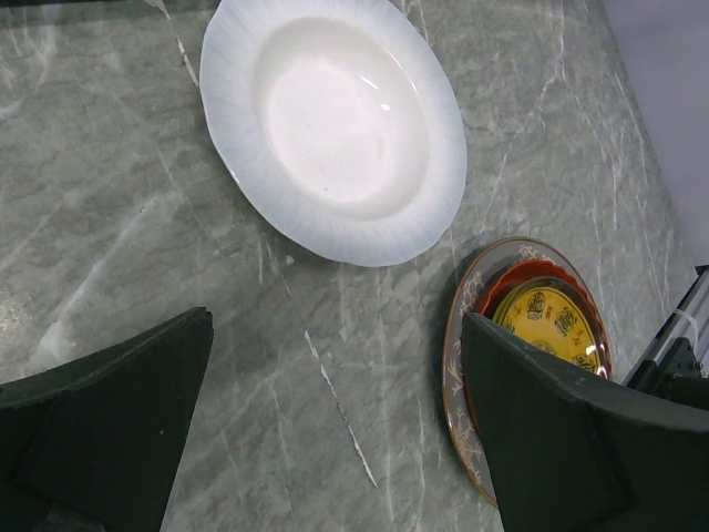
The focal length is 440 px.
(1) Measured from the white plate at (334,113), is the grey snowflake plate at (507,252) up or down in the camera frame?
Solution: Down.
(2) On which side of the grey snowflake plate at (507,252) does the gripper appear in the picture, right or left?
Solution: Left.
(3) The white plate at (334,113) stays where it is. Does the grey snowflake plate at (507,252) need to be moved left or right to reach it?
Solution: Left.
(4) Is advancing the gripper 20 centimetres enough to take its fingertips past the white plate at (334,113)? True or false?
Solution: True.
